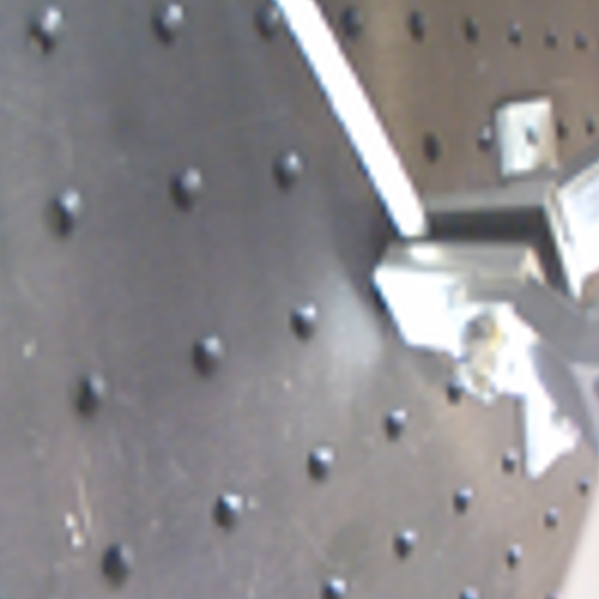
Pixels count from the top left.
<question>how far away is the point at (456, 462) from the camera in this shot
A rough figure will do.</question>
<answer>7 inches</answer>
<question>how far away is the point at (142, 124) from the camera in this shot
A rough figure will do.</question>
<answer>5 inches</answer>
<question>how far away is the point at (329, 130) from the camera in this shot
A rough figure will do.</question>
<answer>6 inches</answer>
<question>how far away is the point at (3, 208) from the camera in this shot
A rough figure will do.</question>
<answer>4 inches</answer>
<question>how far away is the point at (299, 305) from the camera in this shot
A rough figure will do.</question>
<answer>5 inches</answer>
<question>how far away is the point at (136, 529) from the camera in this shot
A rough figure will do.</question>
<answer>4 inches</answer>
